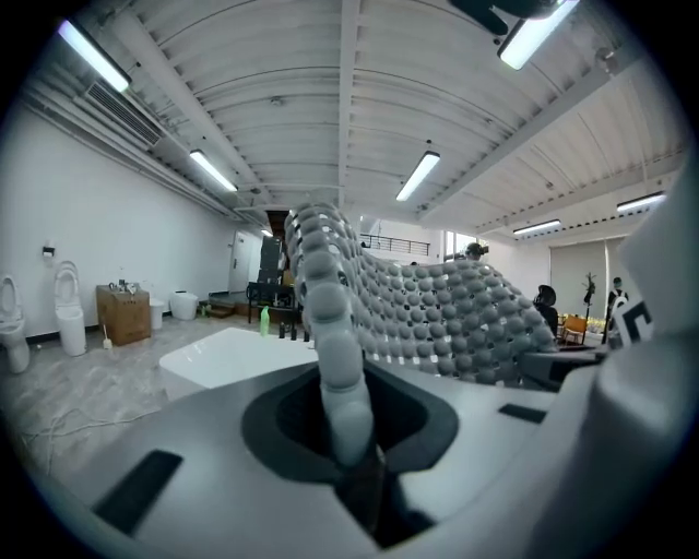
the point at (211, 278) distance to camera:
135.4in
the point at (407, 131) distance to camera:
56.9in
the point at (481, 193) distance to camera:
89.3in
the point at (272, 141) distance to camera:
67.4in
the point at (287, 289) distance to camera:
120.3in
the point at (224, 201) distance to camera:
123.2in
